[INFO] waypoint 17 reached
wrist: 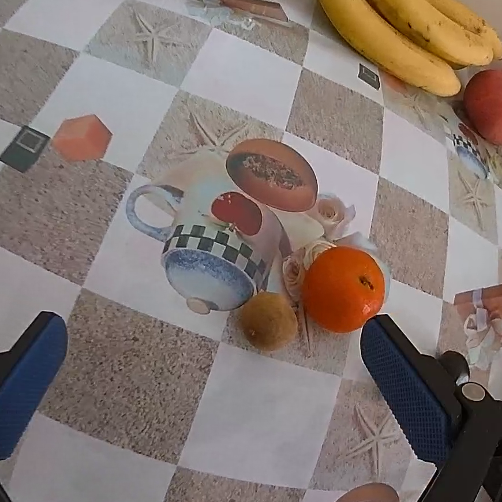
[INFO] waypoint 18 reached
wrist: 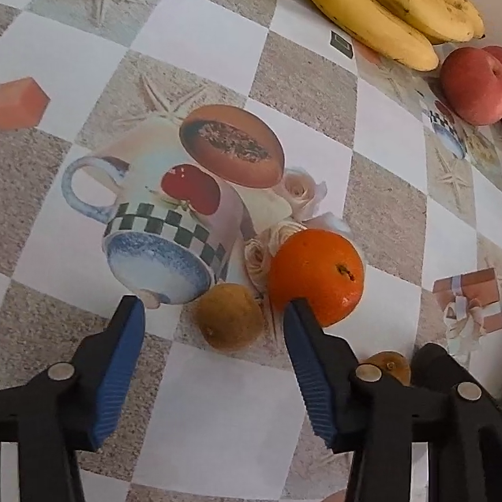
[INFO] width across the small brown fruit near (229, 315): 0.9 in
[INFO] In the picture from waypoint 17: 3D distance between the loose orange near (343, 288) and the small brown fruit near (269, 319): 1.4 in
